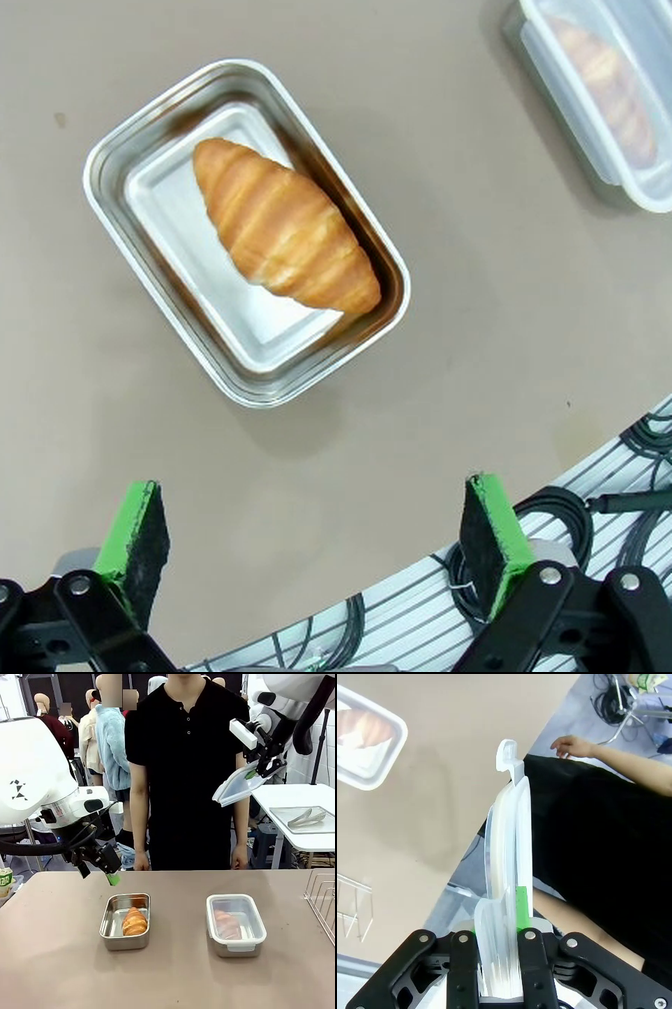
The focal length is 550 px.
| camera-to-croissant located at x=283, y=225 distance | 12 inches |
| camera-to-point at x=228, y=135 distance | 13 inches |
| camera-to-uncovered tin located at x=247, y=257 distance | 13 inches |
| camera-to-point at x=87, y=98 distance | 13 inches |
| camera-to-point at x=31, y=250 distance | 13 inches |
| camera-to-point at x=236, y=527 distance | 15 inches |
| distance from camera to the point at x=540, y=432 | 16 inches |
| depth reading for the point at x=32, y=561 | 14 inches |
